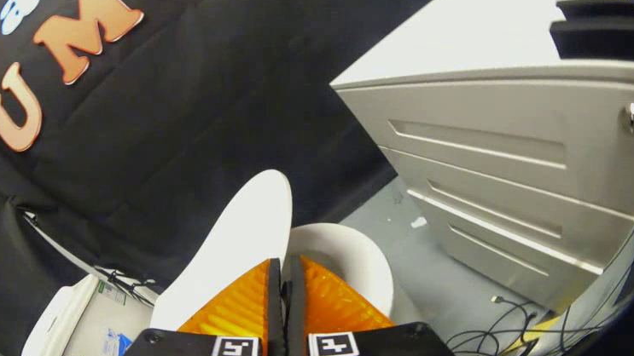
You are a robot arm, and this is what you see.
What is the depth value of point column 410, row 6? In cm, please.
83.0 centimetres
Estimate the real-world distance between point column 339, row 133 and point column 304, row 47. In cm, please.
37.8 centimetres
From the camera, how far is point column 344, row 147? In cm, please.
104.6 centimetres
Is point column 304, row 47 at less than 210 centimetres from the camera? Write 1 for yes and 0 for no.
1
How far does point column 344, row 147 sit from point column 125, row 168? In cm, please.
82.9 centimetres
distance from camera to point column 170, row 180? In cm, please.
92.4 centimetres
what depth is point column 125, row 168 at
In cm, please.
85.4 centimetres
